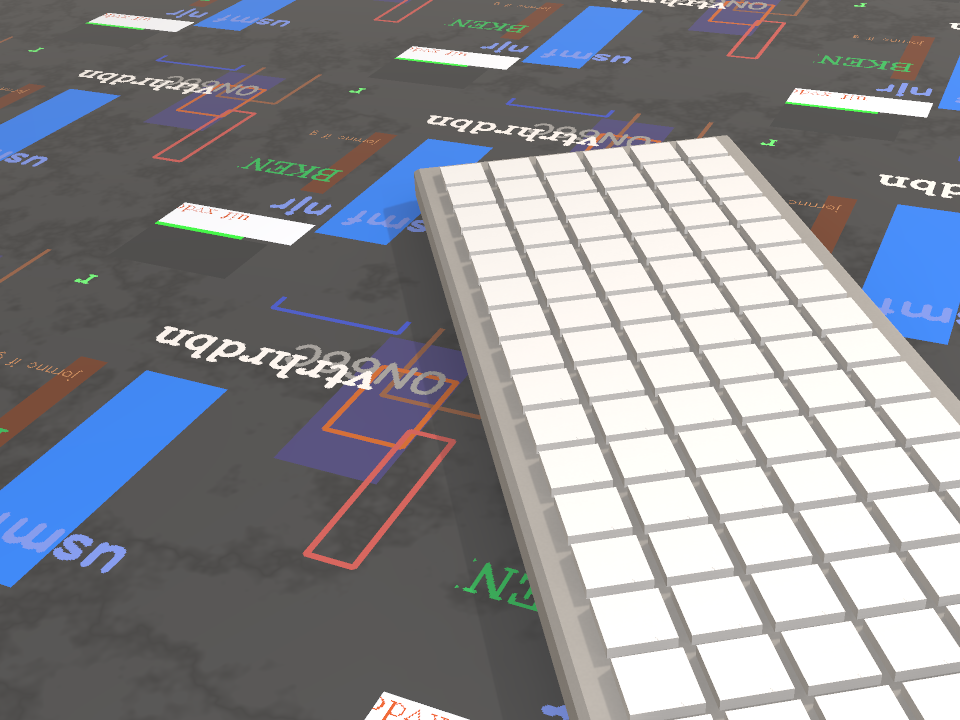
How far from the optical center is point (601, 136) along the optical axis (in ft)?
1.826

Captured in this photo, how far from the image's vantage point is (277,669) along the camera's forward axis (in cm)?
29.7

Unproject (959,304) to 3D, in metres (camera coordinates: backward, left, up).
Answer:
(-0.422, -0.159, 0.018)

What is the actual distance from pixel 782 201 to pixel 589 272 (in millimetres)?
88

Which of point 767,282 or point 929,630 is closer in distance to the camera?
point 929,630

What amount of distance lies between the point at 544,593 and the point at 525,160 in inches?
9.45

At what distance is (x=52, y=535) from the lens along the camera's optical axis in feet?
1.123

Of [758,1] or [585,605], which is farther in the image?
[758,1]

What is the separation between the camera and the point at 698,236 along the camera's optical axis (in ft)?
1.429

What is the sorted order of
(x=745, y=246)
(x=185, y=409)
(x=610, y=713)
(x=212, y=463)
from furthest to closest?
(x=745, y=246) > (x=185, y=409) > (x=212, y=463) > (x=610, y=713)

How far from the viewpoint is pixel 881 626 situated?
276 mm

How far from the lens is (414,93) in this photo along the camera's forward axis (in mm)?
612

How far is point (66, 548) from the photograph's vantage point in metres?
0.337

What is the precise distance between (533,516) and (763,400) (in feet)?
0.256

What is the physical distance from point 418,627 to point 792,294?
17.1 centimetres

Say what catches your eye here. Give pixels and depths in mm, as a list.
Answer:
- keyboard (703, 440): 336 mm

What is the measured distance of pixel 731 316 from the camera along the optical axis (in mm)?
390

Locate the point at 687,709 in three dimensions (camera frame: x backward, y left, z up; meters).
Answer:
(-0.261, -0.043, -0.072)
